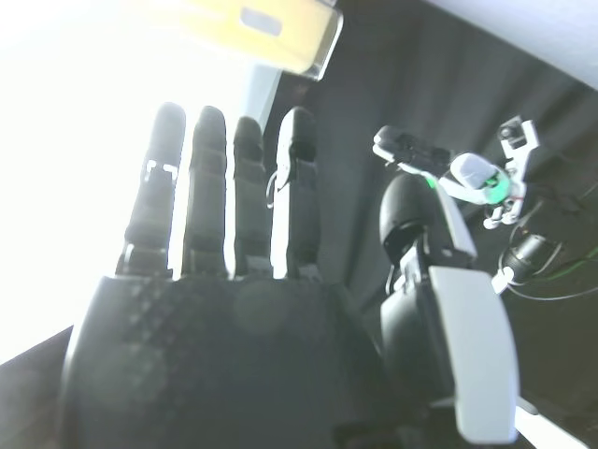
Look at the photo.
### whether the point at 548,201 is farther from the viewer than the point at 491,156
1) No 2) Yes
1

### The point at 580,153 vs the point at 527,274: how much deeper into the scene is the first?
1) 0.200 m 2) 0.416 m
1

### Can you tell how far the point at 533,201 is from the camera?
1) 0.295 m 2) 0.645 m 3) 0.436 m 4) 0.199 m
3

### is the point at 301,41 more distant from the lens than the point at 530,69
1) Yes 2) No
2

### How far apart are the point at 580,153 and the point at 527,274 in real space, point to point?
1) 0.433 m 2) 0.804 m 3) 0.233 m 4) 1.494 m
1

